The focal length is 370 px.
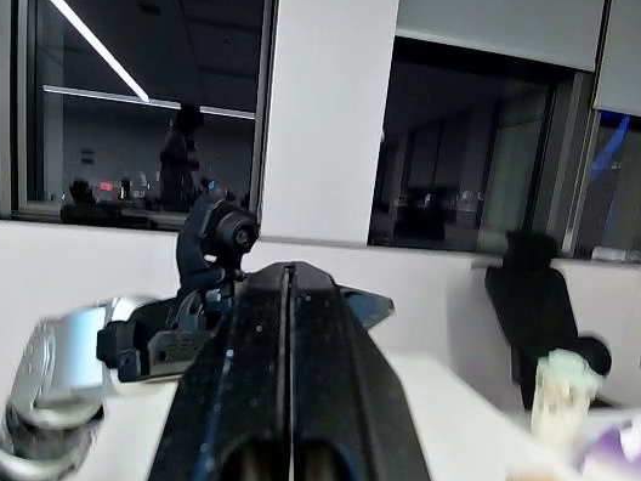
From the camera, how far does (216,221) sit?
0.27m

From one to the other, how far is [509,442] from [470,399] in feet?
0.44

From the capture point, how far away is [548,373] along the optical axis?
66.0 cm

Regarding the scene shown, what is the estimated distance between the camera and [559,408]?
2.128 ft

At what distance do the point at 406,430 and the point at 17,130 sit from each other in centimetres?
177.7

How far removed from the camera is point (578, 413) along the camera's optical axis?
2.110 ft

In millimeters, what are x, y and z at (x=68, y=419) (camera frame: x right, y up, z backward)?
(-181, -129, -253)

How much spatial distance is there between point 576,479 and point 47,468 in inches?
28.03

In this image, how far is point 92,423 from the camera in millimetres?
276

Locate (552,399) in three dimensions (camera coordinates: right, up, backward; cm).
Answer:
(40.2, -27.5, -65.4)

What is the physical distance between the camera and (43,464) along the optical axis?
0.866 ft

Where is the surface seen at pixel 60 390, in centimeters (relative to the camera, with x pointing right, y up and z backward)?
(-17.6, -10.1, -23.8)

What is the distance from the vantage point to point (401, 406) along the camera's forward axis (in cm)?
6.0

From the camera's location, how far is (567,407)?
643 millimetres

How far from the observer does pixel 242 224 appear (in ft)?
0.89

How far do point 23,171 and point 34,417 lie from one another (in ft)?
4.92

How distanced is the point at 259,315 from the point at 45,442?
30.4 centimetres
